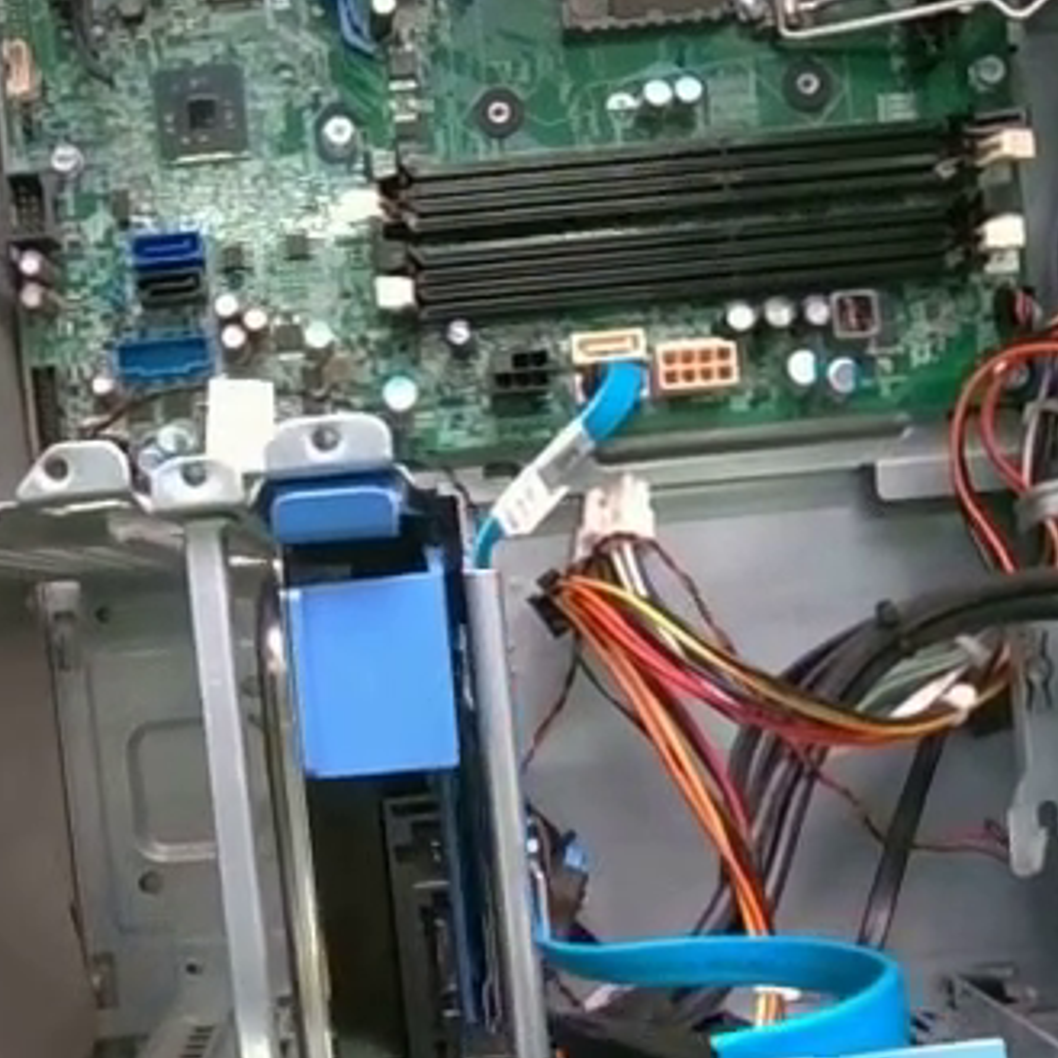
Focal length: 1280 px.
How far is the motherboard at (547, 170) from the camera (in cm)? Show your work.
Actual span ≈ 24.2 cm
Edges: (8, 170), (1011, 170)
Apparent span = 1011 − 8 = 1003 px
Depth = focal length × actual span / apparent span = 1280 × 24.2 / 1003 = 30.9 cm
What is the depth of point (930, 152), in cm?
30.5
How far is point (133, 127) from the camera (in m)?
0.312
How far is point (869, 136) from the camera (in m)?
0.306
